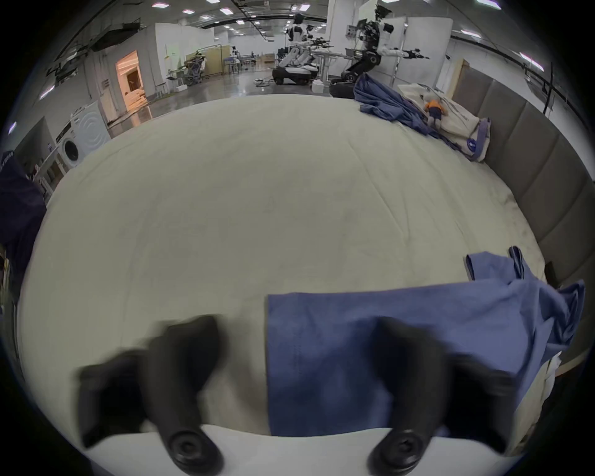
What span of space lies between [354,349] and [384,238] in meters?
0.088

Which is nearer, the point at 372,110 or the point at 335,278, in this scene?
the point at 335,278

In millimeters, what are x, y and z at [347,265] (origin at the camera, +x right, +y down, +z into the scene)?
(35, 19, 120)

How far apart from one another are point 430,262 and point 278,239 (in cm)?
13.1

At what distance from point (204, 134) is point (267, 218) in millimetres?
220

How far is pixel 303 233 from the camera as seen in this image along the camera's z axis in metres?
0.132

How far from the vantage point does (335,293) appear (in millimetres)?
108

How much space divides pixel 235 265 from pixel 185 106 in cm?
362.2

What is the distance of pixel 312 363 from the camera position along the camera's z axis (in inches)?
3.42

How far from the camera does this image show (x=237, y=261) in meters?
0.117

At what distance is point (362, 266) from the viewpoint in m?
0.120

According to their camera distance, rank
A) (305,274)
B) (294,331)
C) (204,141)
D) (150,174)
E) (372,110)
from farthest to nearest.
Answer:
(372,110), (204,141), (150,174), (305,274), (294,331)

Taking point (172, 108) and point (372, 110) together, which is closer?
point (372, 110)

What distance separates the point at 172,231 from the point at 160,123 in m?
0.413

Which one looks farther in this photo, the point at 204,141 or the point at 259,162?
the point at 204,141

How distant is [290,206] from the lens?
0.482 feet

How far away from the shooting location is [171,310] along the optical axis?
94 millimetres

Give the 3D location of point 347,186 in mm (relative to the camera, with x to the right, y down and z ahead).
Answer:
(50, -53, 166)

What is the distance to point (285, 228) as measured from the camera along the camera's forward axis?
0.134 m

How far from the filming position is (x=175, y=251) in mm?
118

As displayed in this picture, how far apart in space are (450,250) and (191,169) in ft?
0.970

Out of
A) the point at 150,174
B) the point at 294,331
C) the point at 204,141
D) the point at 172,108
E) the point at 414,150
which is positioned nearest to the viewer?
the point at 294,331

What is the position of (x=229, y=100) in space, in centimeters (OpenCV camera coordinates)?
(-18.8, -38.2, 36.3)
